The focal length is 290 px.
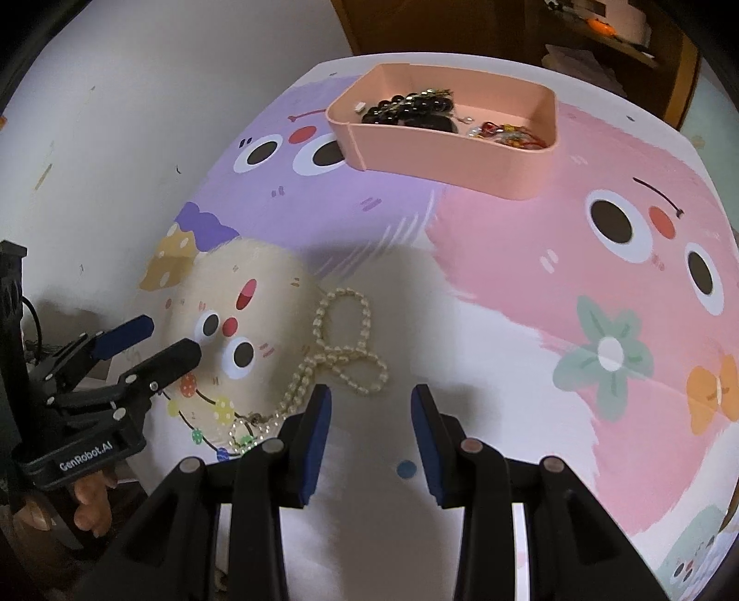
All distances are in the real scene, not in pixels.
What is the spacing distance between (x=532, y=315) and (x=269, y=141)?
0.32 metres

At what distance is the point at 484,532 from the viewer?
0.04 meters

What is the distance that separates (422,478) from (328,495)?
54 millimetres

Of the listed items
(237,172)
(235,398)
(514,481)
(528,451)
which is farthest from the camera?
(237,172)

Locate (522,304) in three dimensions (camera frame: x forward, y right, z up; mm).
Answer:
(145, 87, 8)

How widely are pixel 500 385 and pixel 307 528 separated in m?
0.14

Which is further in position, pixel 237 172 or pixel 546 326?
pixel 237 172

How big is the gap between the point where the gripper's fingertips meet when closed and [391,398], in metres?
0.02

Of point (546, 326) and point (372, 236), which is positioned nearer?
point (546, 326)

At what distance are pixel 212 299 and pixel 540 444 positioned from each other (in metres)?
0.25

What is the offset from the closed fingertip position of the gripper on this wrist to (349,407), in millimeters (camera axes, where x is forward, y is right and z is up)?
(22, -13, -13)

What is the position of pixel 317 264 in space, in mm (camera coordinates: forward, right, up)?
(188, -36, 37)

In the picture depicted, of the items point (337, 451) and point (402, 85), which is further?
point (402, 85)

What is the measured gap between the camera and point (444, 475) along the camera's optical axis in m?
0.07

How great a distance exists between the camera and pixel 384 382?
15.0 centimetres

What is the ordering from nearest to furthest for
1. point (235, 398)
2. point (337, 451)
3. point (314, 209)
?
1. point (337, 451)
2. point (235, 398)
3. point (314, 209)

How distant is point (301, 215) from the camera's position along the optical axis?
0.21 m

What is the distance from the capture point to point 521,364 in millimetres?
135

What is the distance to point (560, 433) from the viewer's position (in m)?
0.12

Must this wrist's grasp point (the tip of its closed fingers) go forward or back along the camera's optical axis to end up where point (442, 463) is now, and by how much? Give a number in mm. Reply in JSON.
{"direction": "back", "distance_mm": 58}

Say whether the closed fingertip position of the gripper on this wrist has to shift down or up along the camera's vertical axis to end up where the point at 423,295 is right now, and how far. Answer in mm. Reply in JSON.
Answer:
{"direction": "up", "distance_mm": 50}

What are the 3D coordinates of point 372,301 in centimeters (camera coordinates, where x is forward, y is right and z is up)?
(16.9, 0.2, 1.0)

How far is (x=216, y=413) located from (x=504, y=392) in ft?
0.61

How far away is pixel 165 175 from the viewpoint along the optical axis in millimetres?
552

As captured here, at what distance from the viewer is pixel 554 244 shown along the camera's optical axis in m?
0.15

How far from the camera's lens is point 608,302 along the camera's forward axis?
0.426 ft

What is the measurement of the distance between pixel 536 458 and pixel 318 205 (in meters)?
0.23
